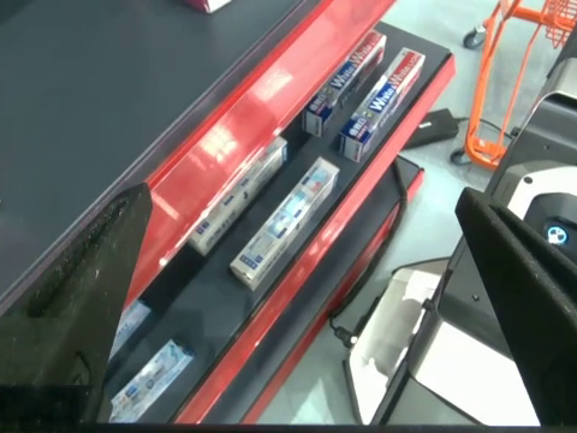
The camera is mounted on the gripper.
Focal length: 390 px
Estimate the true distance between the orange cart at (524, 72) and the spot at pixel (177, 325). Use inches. The estimated distance from the spot at pixel (177, 325) to the orange cart at (524, 72) is 55.6 inches.
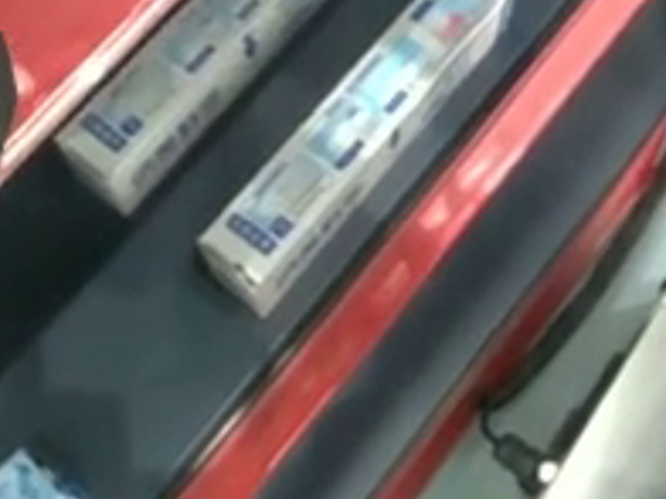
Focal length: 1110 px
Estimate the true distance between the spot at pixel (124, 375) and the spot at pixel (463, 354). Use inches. The estimated distance from the spot at pixel (463, 354) to the spot at pixel (124, 375) is 17.4 inches.
